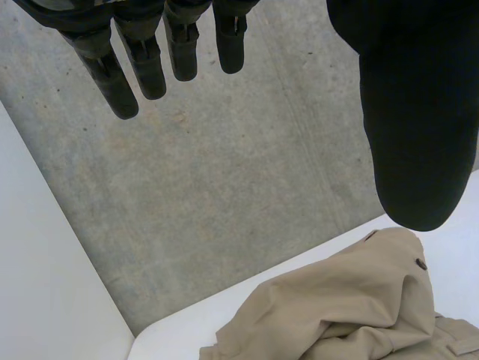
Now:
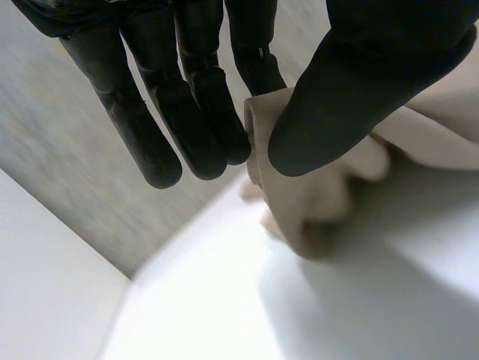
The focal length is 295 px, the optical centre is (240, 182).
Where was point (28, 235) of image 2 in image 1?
[65, 281]
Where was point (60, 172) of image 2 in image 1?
[106, 219]
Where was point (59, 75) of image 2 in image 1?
[139, 136]
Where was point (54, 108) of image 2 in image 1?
[124, 162]
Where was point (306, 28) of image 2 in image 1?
[365, 161]
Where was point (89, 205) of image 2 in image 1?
[121, 256]
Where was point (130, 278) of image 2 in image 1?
[133, 333]
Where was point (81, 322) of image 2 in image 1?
out of view
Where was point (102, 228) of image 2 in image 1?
[125, 279]
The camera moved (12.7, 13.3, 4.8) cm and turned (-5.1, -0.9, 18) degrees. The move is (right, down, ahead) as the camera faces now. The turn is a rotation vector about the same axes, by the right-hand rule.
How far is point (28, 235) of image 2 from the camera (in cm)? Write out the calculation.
Same point in image 1: (65, 281)
Lens distortion: small
Without the rotation = (65, 281) rotated by (5.1, 0.9, -18) degrees = (110, 298)
Disparity in x = 110 − 28 = 82 px
Pixels from centre = 110 − 240 = -130 px
Depth = (focal length × move right − pixels from centre × move ahead) / disparity = (295 × 12.7 − (-130) × 4.8) / 82 = (3746.5 − (-624)) / 82 = 4370.5 / 82 = 53.3 cm
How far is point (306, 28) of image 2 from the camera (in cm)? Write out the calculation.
Same point in image 1: (365, 161)
Lens distortion: small
Without the rotation = (365, 161) rotated by (5.1, 0.9, -18) degrees = (355, 95)
Disparity in y = 95 − 28 = 67 px
Pixels from centre = 95 − 182 = -87 px
Depth = (focal length × move down − pixels from centre × move ahead) / disparity = (295 × 13.3 − (-87) × 4.8) / 67 = (3923.5 − (-417.6)) / 67 = 4341.1 / 67 = 64.8 cm
